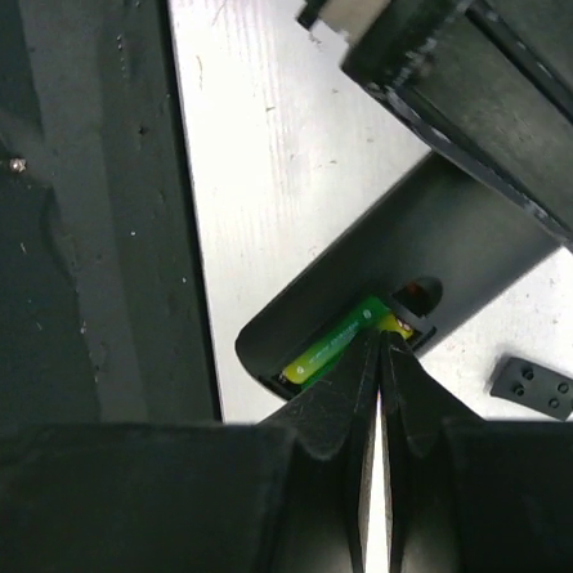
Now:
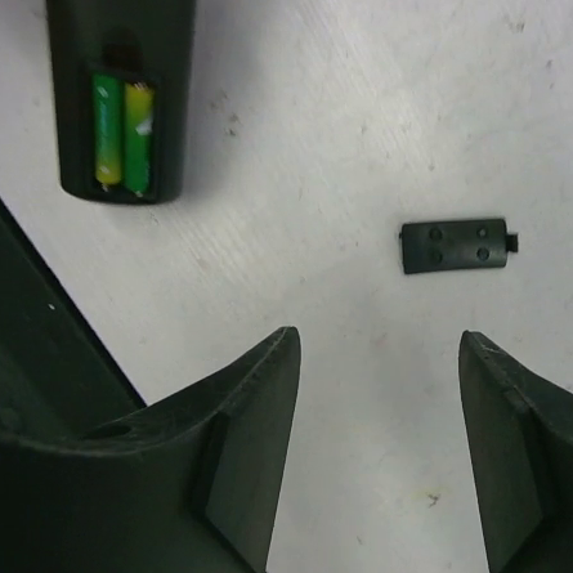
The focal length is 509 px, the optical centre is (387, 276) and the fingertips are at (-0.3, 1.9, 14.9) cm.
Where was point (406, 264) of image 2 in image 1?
[494, 385]
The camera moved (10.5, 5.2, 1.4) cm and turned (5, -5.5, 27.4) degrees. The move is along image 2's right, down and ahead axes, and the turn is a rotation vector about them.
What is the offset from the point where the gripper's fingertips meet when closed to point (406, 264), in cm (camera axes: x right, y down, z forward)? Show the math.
Same point in image 1: (494, 385)
Lens distortion: small
With the camera's turn undone = (494, 385) rotated by (-5, 5.5, -27.4) degrees = (598, 358)
Disparity in x = 598 − 406 = 192 px
Pixels from centre = 598 − 387 = 211 px
Depth = (focal length × move right − pixels from centre × move ahead) / disparity = (509 × 10.5 − 211 × 1.4) / 192 = (5344.5 − 295.4) / 192 = 5049.1 / 192 = 26.3 cm
Right of the camera = (x − centre x) × depth / focal length = (406 − 387) × 26.3 / 509 = 1.0 cm
Down from the camera = (y − centre y) × depth / focal length = (264 − 276) × 26.3 / 509 = -0.6 cm
From the fingertips = (right, down, depth) − fingertips = (1.0, -0.6, 26.3) − (-0.3, 1.9, 14.9) = (1.3, -2.5, 11.4) cm
Is that point where the fingertips would close? no
